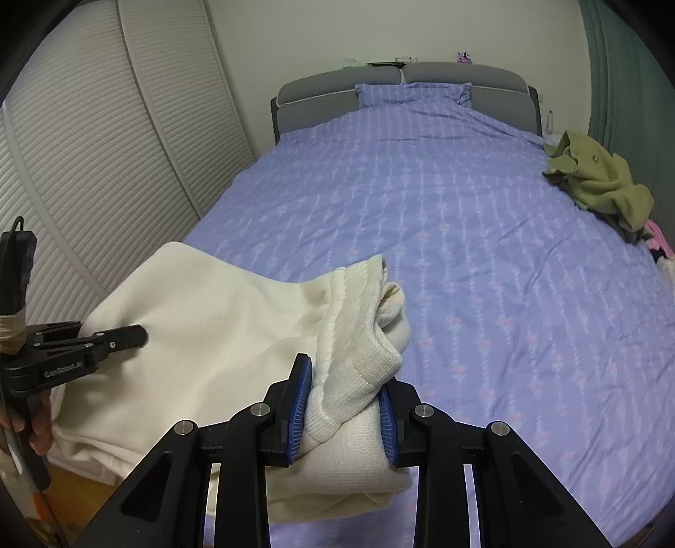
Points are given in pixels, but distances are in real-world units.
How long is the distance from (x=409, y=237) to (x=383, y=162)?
456 mm

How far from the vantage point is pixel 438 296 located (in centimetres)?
44.2

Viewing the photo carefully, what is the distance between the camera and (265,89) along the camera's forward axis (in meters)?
1.548

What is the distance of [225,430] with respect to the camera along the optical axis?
67mm

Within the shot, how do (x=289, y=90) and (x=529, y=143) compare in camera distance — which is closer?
(x=529, y=143)

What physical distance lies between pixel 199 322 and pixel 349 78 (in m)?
1.768

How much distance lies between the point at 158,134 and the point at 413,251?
1.563m

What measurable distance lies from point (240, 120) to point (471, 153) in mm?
1880

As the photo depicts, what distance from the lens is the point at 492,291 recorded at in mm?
424

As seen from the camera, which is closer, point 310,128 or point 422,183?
point 422,183

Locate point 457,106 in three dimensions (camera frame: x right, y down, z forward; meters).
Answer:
(0.616, -0.964, 1.012)

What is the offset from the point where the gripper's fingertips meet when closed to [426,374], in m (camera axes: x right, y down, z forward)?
(0.128, 0.090, 0.231)

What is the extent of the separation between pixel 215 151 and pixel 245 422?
6.646 ft

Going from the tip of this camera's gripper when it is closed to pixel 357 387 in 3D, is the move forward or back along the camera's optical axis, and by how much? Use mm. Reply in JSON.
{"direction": "back", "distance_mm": 41}

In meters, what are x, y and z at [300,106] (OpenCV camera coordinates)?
(-0.269, -1.222, 1.406)

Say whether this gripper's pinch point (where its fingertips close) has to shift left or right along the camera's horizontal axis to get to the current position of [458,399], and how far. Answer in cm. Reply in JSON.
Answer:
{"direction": "right", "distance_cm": 17.0}

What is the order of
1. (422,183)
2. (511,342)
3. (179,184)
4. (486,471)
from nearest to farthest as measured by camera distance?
(486,471)
(511,342)
(422,183)
(179,184)

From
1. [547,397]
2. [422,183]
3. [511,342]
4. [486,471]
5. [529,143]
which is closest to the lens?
[486,471]

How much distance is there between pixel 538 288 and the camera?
0.402 meters

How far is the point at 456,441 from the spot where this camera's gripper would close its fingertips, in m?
0.078

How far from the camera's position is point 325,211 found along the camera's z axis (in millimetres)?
687

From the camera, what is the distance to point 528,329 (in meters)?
0.359

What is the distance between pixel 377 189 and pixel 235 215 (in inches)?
18.92

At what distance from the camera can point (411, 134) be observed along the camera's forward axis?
101.3 centimetres

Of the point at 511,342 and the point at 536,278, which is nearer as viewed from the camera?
the point at 511,342

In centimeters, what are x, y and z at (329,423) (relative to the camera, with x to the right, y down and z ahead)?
(-0.4, 4.9, 8.5)

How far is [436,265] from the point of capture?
49.0cm
